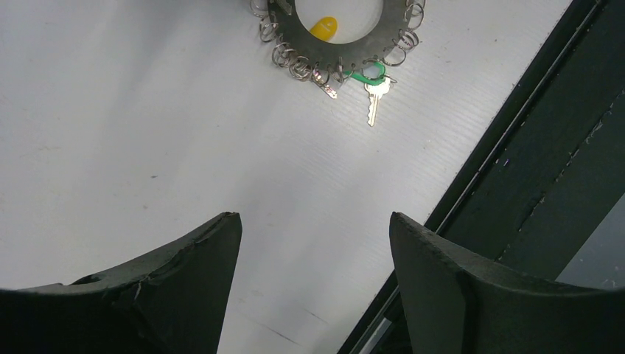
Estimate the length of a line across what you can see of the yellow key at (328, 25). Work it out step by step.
True size ≈ 2.5 cm
Edges: (317, 37), (335, 19)
Size in the image = √((335 - 317)² + (37 - 19)²) = 25 px
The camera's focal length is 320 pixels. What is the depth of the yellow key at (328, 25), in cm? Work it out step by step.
Distance from the camera = focal length × true size / size in the image = 320 × 2.5 / 25 = 32.0 cm
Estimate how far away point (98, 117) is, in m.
0.340
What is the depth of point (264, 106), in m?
0.331
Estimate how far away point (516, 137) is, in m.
0.325
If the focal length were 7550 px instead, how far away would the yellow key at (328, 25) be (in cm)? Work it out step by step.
Distance from the camera = focal length × true size / size in the image = 7550 × 2.5 / 25 = 755.0 cm
